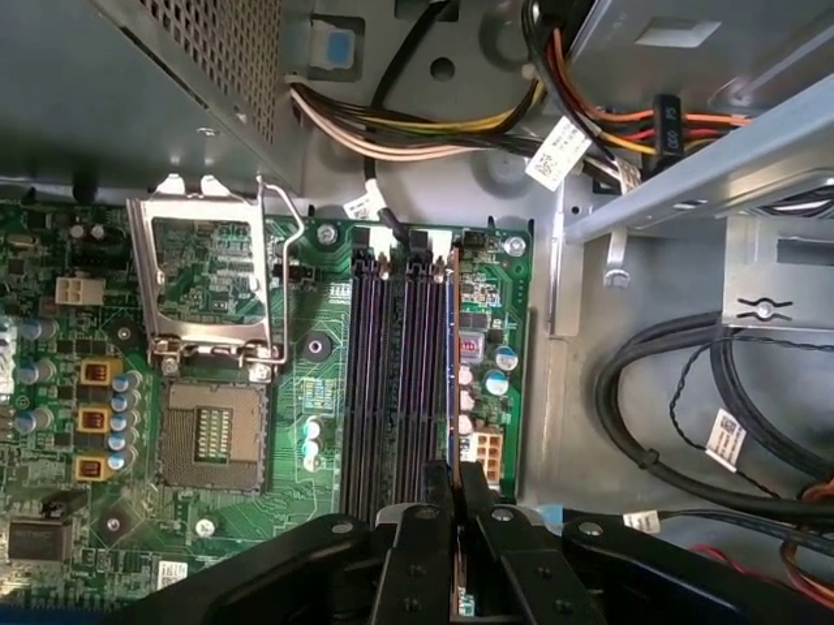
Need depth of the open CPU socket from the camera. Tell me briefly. 7.8 inches, roughly.
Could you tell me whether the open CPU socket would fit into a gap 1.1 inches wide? nope
